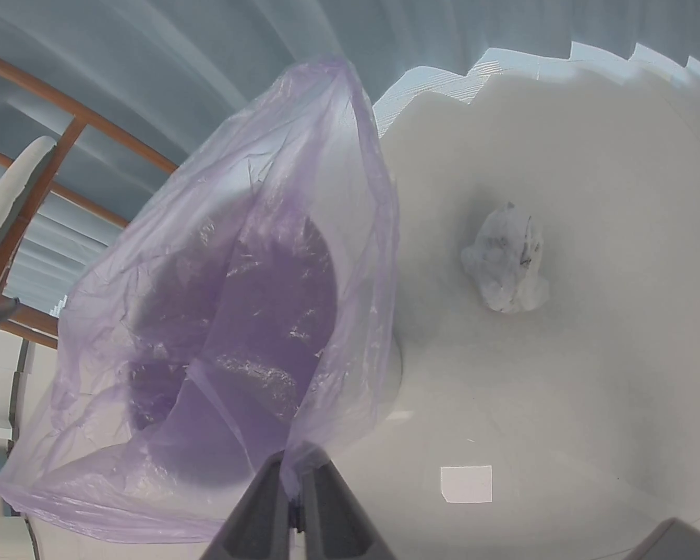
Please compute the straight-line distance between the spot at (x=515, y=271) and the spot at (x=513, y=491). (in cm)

about 23 cm

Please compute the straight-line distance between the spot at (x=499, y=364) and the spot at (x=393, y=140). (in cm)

about 39 cm

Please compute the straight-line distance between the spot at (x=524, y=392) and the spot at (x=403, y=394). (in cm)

about 13 cm

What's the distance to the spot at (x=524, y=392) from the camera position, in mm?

about 250 mm

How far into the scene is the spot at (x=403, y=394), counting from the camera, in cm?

about 30 cm

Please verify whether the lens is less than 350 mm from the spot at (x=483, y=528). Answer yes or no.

yes

